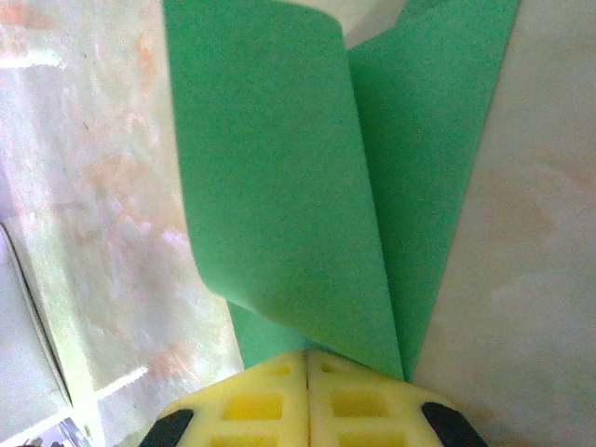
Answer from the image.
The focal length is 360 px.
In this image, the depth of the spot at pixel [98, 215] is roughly 0.18 m.
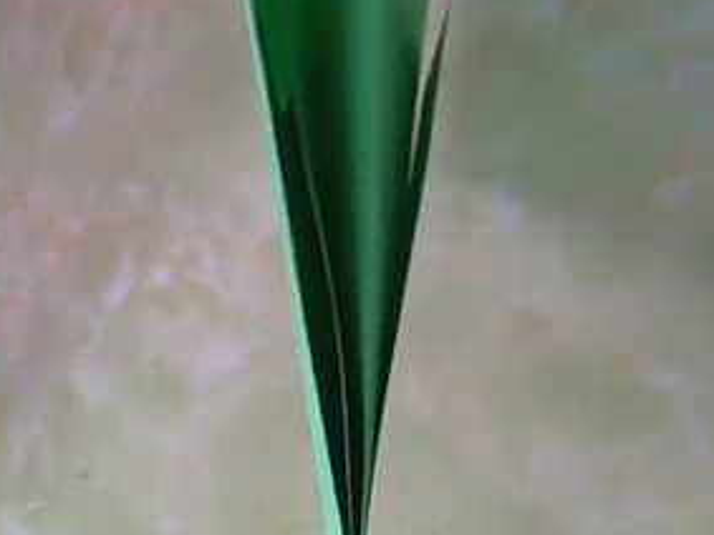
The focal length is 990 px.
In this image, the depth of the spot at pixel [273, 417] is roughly 0.22 m.
